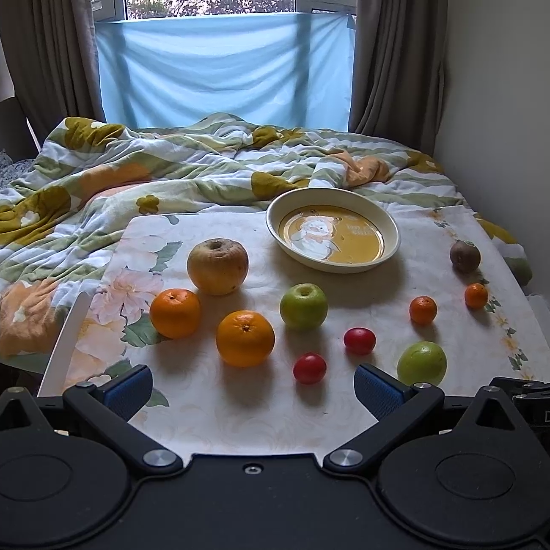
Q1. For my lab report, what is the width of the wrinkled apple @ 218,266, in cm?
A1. Just about 7.1 cm.

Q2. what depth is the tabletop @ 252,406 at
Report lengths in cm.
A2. It's roughly 29.1 cm from the lens.

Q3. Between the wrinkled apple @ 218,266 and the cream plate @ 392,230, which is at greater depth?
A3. the cream plate

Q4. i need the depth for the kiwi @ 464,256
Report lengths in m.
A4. 0.394 m from the camera.

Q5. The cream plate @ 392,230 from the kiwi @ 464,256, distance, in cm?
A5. I'd say 12.1 cm.

